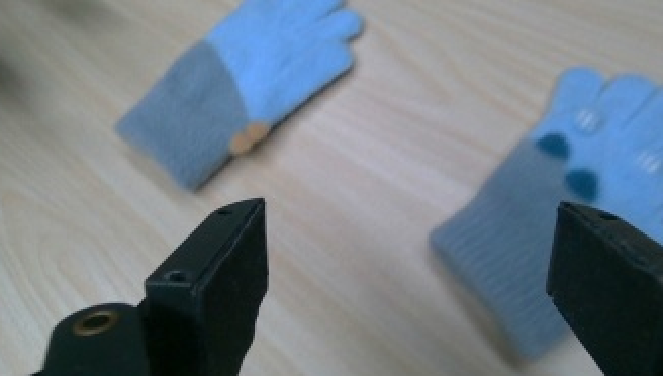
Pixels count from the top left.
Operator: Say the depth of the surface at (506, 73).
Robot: The surface at (506, 73) has a depth from the camera of 205 mm.
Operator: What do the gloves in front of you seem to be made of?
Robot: They seem to be made of a soft knitted fabric.
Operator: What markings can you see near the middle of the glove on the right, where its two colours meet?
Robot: Two dark teal spots
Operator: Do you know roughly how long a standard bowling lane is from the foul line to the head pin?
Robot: About 18 metres (60 feet)
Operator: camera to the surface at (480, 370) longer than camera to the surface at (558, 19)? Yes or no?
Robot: No.
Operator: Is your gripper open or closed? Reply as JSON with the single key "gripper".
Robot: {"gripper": "open"}
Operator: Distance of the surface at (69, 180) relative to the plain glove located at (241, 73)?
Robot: The straight-line distance between the plain glove located at (241, 73) and the surface at (69, 180) is 99 mm.
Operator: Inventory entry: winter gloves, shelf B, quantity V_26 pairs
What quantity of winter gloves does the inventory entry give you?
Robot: The entry gives a quantity of V_26 pairs.
